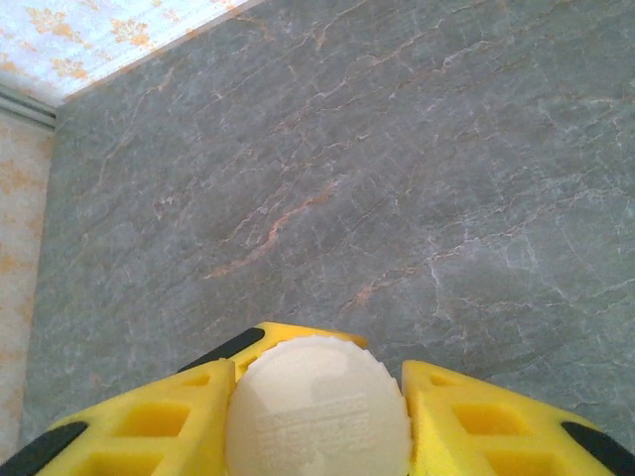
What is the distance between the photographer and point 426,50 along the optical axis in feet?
1.103

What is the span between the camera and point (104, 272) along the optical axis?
1.672 ft

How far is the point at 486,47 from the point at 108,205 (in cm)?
49.2

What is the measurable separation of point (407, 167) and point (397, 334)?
0.453 feet

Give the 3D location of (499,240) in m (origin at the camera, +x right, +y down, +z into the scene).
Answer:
(0.130, 0.004, 0.282)

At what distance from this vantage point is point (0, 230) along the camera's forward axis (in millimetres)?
609

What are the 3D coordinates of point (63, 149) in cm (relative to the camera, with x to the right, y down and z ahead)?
(-41.7, -13.8, 62.0)

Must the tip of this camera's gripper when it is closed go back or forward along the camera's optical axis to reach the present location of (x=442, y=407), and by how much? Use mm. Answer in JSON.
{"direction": "back", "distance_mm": 24}

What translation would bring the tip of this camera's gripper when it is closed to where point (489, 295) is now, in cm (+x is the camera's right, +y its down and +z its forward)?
(12.1, 0.8, 18.6)

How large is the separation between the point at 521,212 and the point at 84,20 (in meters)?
0.555

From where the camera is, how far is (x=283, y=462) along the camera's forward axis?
7.7 cm

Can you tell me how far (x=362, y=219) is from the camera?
0.339 metres

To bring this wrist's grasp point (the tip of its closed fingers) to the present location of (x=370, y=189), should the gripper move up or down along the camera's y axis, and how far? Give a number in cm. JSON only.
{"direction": "up", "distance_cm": 7.4}

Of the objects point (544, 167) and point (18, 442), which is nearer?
point (544, 167)

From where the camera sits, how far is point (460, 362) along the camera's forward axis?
0.281 m

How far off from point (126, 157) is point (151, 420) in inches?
21.01

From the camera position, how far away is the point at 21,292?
24.38 inches

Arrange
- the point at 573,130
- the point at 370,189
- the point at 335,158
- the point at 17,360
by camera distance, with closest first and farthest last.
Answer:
the point at 573,130
the point at 370,189
the point at 335,158
the point at 17,360

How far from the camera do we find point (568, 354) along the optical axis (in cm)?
25.0

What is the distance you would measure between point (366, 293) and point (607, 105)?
0.219 meters

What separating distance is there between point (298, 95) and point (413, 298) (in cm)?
23.5

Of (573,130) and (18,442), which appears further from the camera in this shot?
(18,442)

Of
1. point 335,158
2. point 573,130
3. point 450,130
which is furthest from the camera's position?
point 335,158

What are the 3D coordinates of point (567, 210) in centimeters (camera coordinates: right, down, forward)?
(16.9, -1.7, 26.4)

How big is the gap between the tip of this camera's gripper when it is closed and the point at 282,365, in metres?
0.013

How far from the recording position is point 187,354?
1.357 ft

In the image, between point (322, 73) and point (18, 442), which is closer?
point (322, 73)
